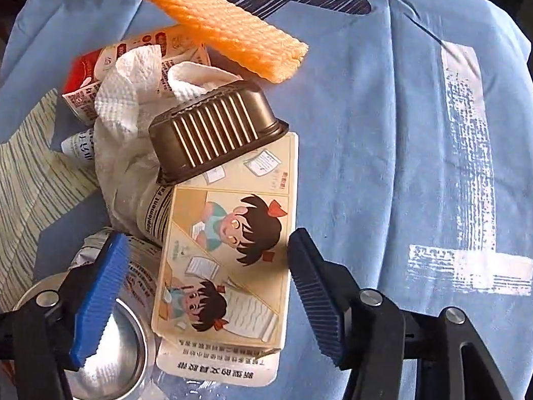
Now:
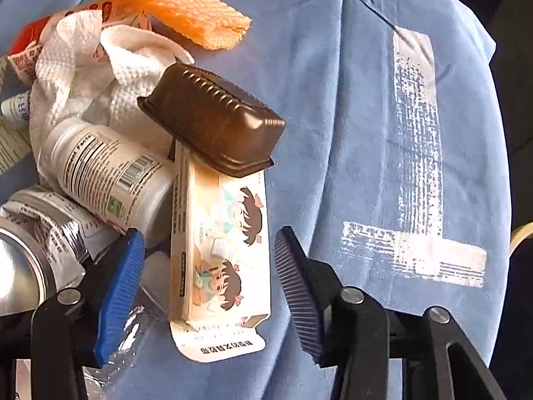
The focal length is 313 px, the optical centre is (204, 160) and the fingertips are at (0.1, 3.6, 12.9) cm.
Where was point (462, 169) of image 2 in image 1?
[511, 182]
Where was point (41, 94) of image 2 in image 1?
[106, 134]
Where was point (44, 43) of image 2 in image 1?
[102, 81]
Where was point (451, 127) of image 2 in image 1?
[499, 140]
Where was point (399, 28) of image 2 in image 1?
[446, 42]
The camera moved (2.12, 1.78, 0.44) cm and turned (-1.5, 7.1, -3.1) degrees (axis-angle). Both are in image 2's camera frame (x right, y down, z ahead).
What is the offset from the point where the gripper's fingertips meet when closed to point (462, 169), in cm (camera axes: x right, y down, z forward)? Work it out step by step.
Match in image 1: (511, 182)
Lens distortion: too large to triangulate
Depth by eye: about 16.9 cm
Right of the camera: about 18.8 cm
Down from the camera: about 0.6 cm
From the fingertips = (right, down, depth) - fingertips = (18.8, 0.6, 16.9) - (0.1, 3.6, 12.9) = (18.7, -3.0, 4.0) cm
If I closed now, would that point be between the fingertips? no
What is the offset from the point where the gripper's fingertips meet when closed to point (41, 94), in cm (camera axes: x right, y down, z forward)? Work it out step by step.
Match in image 1: (106, 134)
Lens distortion: too large to triangulate
Depth by eye: about 19.0 cm
Right of the camera: about -11.2 cm
Down from the camera: about -4.5 cm
From the fingertips = (right, down, depth) - fingertips = (-11.2, -4.5, 19.0) - (0.1, 3.6, 12.9) = (-11.3, -8.1, 6.1) cm
If I closed now, would that point be between the fingertips? no
